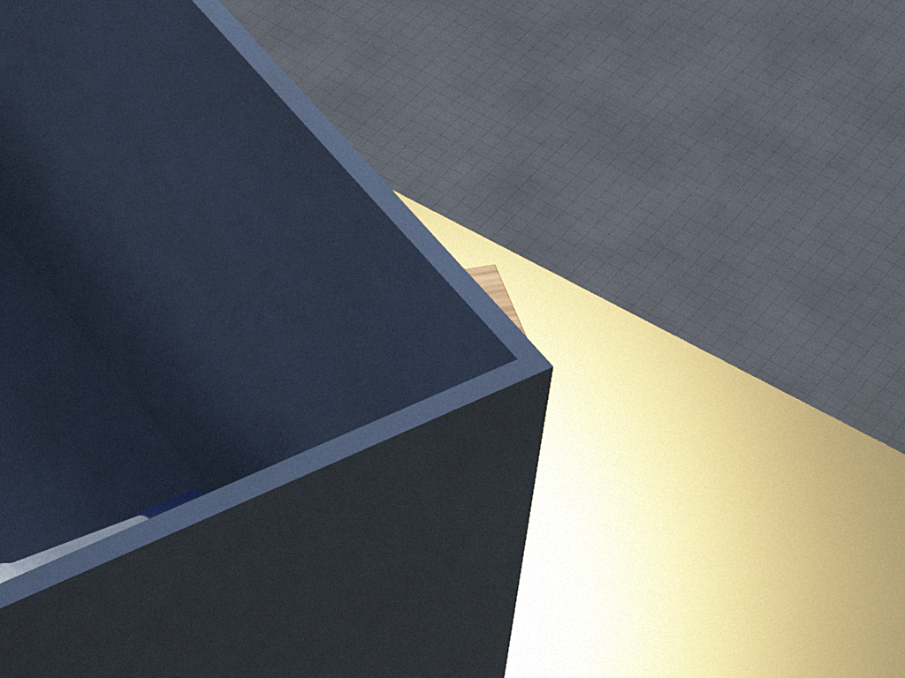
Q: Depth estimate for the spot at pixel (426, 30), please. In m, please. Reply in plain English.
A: I'd say 2.275 meters.
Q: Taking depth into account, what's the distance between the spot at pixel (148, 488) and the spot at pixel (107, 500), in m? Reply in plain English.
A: Close to 0.012 meters.
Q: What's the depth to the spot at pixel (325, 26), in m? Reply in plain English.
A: The camera is 2.268 meters from the spot at pixel (325, 26).
